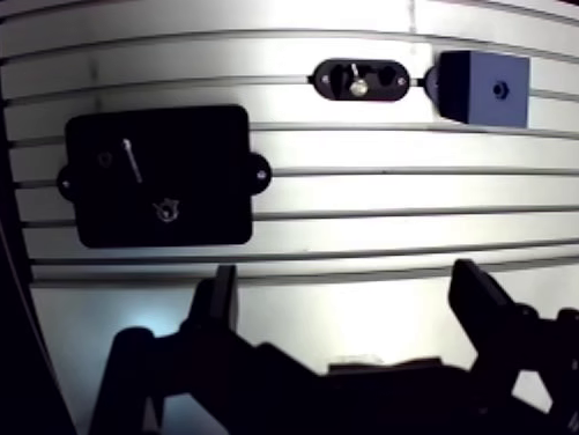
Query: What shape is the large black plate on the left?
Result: Rectangular with rounded corners
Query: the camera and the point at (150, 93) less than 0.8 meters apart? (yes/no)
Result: Yes
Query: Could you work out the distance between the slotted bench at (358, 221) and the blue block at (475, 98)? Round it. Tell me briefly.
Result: Straight line: 0.19 meters.
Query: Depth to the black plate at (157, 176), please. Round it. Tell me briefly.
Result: It's roughly 0.46 meters from the lens.
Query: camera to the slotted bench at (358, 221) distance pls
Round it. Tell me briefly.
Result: That's 0.51 meters.
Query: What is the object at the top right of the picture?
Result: A blue block with a hole
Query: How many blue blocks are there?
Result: There is one blue block.
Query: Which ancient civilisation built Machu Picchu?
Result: The Inca
